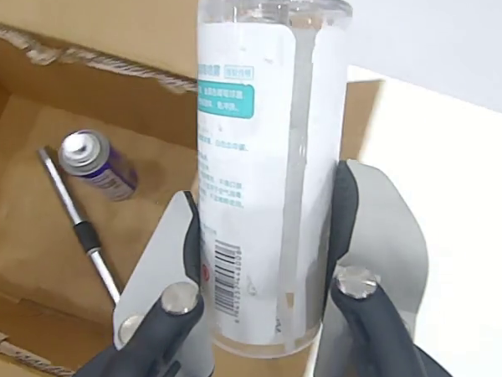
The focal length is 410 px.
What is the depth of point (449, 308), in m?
0.440
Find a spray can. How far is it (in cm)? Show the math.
Location: (85, 153)
Endpoints: (88, 182), (111, 146)
Span in pixels = sqrt((111 - 88)^2 + (182 - 146)^2) = 43 px
True span ≈ 3.9 cm
Distance = focal length * true span / span in pixels = 410 * 3.9 / 43 = 37.2 cm
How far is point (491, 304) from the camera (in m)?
0.444
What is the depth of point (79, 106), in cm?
43.5
